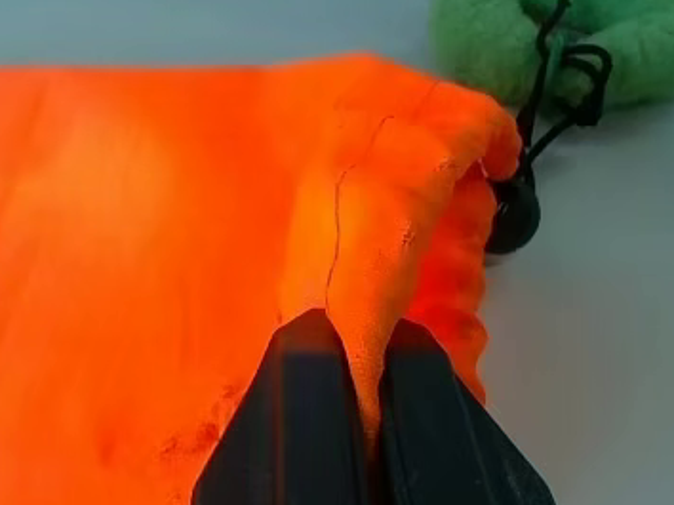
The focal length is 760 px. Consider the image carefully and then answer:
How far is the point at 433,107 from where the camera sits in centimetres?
13.2

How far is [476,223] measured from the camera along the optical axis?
0.129 meters

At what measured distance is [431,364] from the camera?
0.077 metres

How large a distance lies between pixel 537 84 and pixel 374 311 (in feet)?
0.452

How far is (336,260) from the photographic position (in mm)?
94

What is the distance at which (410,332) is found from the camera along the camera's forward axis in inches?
3.25

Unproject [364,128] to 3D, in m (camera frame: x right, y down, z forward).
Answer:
(0.004, -0.020, 0.123)

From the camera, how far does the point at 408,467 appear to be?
66mm

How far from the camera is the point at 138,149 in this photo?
0.159 metres

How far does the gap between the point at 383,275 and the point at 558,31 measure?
0.477 ft

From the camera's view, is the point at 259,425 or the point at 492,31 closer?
the point at 259,425

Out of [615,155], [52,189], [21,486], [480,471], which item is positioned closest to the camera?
[480,471]

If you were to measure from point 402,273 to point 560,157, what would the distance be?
0.405ft

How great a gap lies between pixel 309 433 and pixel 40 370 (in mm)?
79

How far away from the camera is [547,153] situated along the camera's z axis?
20.4cm

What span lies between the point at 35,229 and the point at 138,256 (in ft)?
0.087

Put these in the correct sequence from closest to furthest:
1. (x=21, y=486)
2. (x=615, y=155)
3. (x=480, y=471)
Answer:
(x=480, y=471)
(x=21, y=486)
(x=615, y=155)

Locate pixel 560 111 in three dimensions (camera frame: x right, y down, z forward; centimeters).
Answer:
(5.9, -3.7, 20.8)

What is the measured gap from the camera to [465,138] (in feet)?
0.408

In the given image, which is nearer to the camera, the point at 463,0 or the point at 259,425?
the point at 259,425

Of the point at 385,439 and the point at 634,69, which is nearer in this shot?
the point at 385,439

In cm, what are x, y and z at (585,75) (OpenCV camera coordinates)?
(6.4, -4.6, 20.4)
